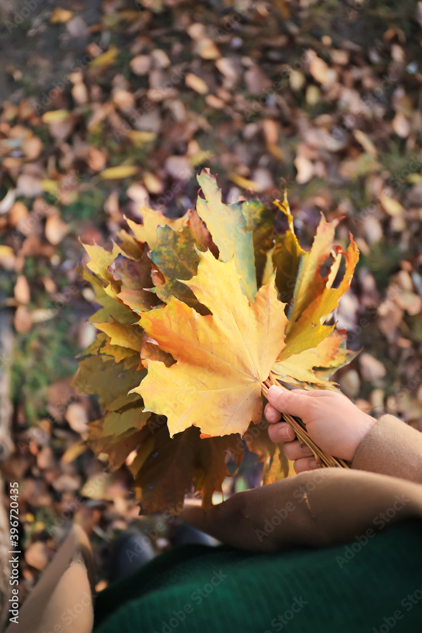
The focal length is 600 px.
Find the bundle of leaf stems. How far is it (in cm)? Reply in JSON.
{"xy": [304, 433], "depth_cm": 54.3}
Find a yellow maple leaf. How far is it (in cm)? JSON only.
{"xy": [213, 352], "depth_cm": 54.2}
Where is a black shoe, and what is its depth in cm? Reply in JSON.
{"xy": [130, 554], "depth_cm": 100.1}
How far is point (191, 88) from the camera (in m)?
1.211
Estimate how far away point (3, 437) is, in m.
1.022
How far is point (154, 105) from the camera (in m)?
1.201
